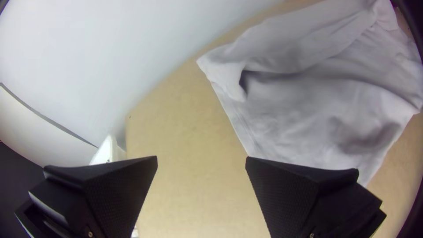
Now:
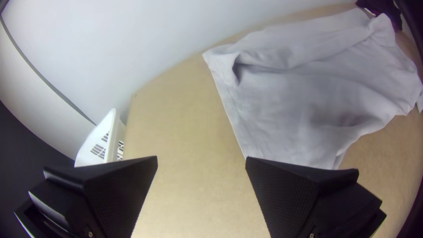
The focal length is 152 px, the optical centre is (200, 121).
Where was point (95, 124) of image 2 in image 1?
[95, 146]
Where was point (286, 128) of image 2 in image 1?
[309, 151]
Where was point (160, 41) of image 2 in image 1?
[147, 50]
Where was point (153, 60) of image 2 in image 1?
[143, 72]
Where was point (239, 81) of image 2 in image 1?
[246, 94]
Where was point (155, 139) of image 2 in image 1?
[160, 172]
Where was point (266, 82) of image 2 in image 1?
[279, 92]
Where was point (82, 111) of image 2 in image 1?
[79, 135]
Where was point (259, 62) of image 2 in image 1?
[268, 69]
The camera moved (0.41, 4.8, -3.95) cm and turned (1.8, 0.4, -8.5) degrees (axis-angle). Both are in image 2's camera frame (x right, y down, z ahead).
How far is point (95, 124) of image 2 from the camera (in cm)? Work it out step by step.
Same point in image 1: (95, 146)
Lens distortion: too large to triangulate
Depth by eye ≈ 66.9 cm
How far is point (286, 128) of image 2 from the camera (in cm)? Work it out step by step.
Same point in image 1: (309, 151)
Lens distortion: too large to triangulate
Depth by eye ≈ 17.9 cm
